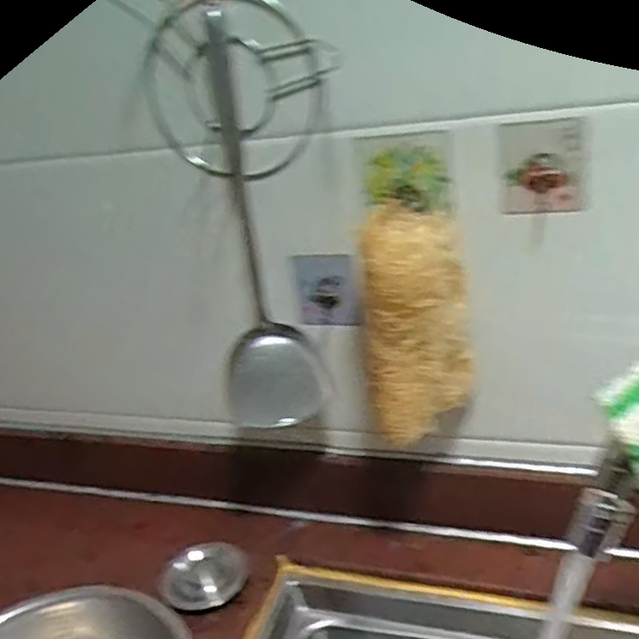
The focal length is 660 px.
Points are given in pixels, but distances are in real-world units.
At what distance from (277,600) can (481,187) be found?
44.4 cm

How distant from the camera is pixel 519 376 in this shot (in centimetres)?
62.9

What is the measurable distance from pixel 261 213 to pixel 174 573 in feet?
1.27

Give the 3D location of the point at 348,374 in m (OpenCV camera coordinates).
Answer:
(0.029, 0.055, 0.660)

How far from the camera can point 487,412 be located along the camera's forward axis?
0.63m

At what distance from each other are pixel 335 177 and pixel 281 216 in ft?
0.21

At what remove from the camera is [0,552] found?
797 millimetres

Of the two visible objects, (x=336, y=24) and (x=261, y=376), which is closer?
(x=336, y=24)

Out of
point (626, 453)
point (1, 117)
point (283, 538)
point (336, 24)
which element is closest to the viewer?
point (626, 453)

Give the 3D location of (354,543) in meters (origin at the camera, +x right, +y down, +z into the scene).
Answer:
(0.036, 0.228, 0.671)

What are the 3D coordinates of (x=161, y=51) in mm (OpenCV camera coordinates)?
(-129, -219, 539)

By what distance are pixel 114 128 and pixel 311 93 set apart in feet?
0.57

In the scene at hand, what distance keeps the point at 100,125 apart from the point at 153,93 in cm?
5.6

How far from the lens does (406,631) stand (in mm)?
610

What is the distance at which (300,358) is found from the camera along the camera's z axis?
0.65 metres

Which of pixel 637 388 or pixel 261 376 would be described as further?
pixel 261 376

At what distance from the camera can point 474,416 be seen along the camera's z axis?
62.6 centimetres

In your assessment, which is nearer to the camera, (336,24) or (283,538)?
(336,24)

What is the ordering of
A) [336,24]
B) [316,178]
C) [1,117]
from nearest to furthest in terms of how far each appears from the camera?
[1,117] → [336,24] → [316,178]

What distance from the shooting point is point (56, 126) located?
0.47m

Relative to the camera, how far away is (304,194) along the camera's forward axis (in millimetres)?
572

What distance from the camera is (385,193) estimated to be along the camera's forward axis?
21.97 inches

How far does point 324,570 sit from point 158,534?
0.25 meters
